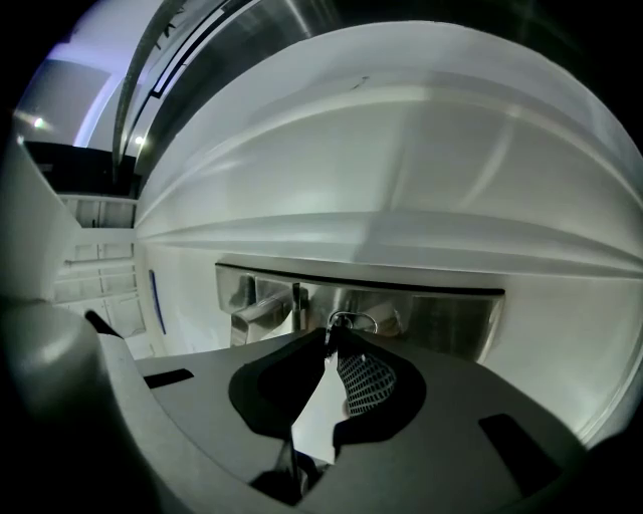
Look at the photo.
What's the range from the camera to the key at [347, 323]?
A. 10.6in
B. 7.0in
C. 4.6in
C. 4.6in
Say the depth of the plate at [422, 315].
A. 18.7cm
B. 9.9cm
B. 9.9cm
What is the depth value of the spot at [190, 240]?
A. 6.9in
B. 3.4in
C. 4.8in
A. 6.9in
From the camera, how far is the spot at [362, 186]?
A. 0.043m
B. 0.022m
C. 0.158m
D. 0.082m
D. 0.082m
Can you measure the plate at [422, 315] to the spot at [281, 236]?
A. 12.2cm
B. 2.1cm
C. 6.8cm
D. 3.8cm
A. 12.2cm
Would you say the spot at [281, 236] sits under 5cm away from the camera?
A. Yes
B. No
B. No
